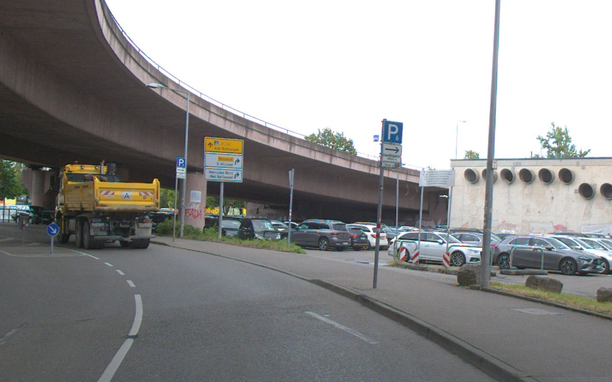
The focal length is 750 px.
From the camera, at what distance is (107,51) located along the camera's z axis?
33.8m

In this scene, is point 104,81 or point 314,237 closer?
point 104,81

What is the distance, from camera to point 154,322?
11.1 m

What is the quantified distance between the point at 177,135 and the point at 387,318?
141 ft

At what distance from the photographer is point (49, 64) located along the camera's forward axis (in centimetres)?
3599

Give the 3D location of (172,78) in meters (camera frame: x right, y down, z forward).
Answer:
(-7.74, -6.22, 44.09)

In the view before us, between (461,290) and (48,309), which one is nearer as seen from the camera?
(48,309)

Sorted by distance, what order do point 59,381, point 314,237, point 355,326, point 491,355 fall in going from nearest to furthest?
point 59,381 < point 491,355 < point 355,326 < point 314,237

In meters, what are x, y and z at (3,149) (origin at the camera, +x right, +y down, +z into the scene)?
(-23.55, -3.07, 59.52)

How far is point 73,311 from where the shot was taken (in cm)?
1243

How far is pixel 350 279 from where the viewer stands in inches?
697

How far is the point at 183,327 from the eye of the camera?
10.7 meters

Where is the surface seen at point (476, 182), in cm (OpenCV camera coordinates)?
(1331, -65, 5797)

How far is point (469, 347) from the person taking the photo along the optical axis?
8253 millimetres

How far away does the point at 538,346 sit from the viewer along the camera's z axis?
8165 mm

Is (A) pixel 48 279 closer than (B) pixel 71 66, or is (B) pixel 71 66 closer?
(A) pixel 48 279

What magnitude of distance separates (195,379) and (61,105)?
3446 centimetres

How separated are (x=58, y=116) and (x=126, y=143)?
27.3ft

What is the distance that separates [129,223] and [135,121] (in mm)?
19766

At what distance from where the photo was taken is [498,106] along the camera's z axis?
50.9 ft

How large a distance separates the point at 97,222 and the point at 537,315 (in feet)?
69.8

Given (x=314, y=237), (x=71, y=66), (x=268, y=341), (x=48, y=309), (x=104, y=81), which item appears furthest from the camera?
(x=314, y=237)

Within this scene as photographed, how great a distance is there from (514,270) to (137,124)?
2842cm
